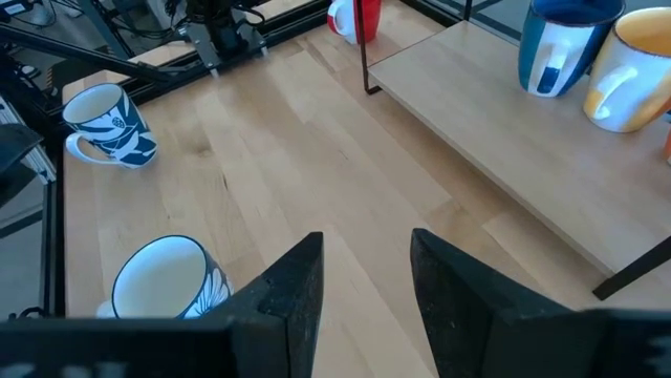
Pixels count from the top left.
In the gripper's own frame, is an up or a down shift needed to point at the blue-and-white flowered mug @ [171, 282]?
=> Down.
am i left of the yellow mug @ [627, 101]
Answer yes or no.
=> Yes.
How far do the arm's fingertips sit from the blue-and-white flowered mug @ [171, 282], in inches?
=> 9.9 inches.
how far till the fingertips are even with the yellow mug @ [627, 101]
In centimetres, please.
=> 25.1 centimetres.
